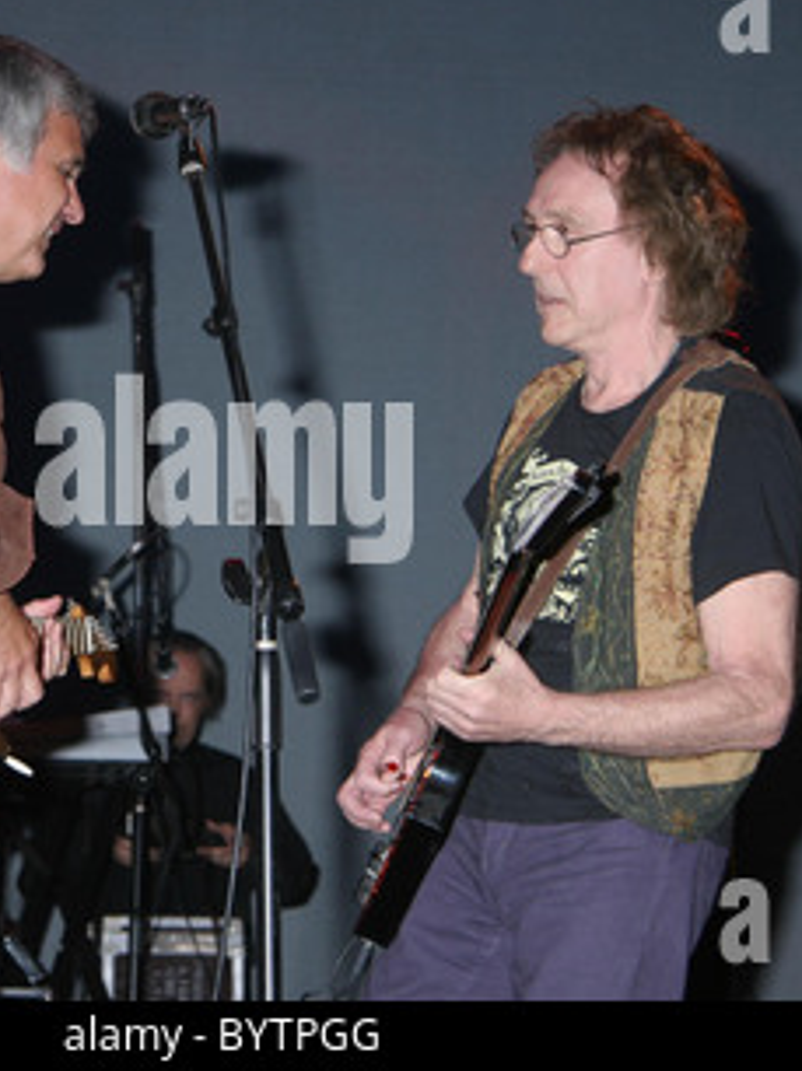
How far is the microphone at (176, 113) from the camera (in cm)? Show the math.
Edges: (130, 123), (208, 100)
True span across the view ≈ 14.1 cm
Span in the image = √((208 - 130)² + (123 - 100)²) = 81 px
Focal length ≈ 1620 px
Distance = focal length × true span / span in the image = 1620 × 14.1 / 81 = 282.0 cm
